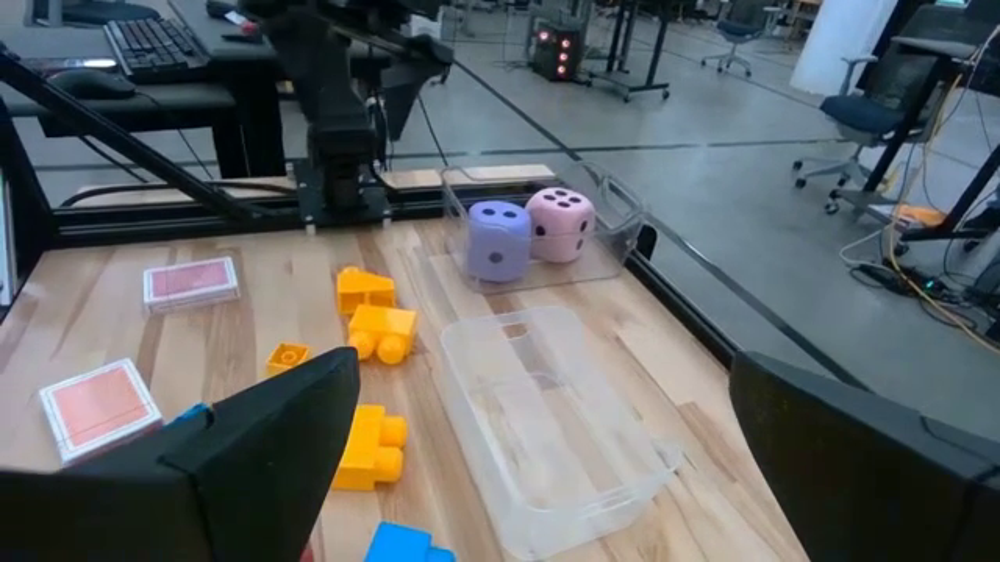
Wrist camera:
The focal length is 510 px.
Any idea how wide the purple die located at (497, 256) is? Answer in millimeters. Answer: roughly 76 mm
Let me know the depth of the keyboard. Answer in millimeters. Answer: roughly 1006 mm
